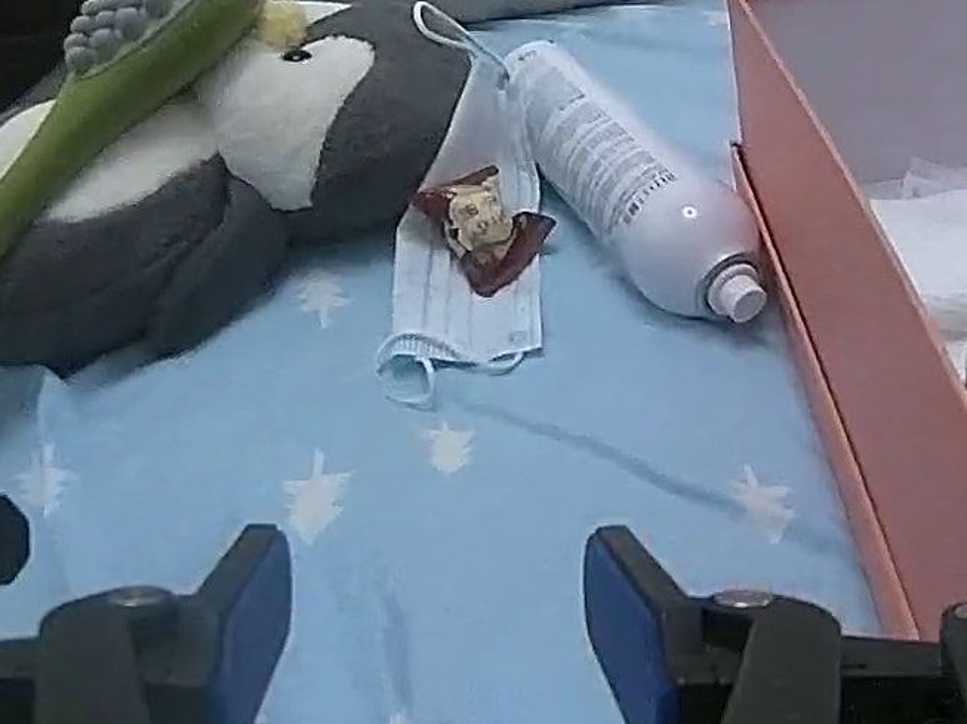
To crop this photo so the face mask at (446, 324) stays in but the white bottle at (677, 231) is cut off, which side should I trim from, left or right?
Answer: Right.
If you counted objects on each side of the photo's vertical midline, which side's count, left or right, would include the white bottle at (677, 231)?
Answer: Right.
